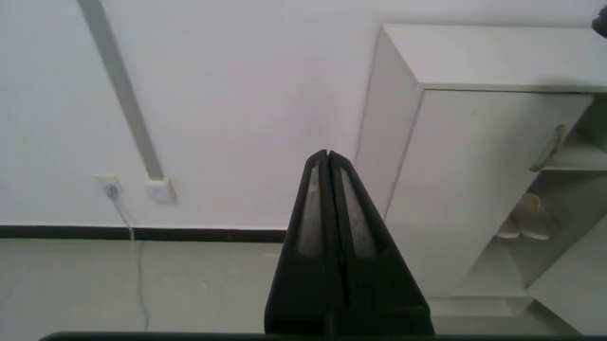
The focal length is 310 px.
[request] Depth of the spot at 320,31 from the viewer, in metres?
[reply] 0.606 metres, roughly.
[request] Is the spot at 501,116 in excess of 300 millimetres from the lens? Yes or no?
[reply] yes
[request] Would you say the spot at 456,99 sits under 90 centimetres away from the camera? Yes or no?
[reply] yes
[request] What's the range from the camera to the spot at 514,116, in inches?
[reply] The spot at 514,116 sits about 16.5 inches away.
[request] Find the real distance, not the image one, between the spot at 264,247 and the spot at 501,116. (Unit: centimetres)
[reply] approx 80.0 centimetres
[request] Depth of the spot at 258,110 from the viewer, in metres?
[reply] Looks like 0.721 metres.
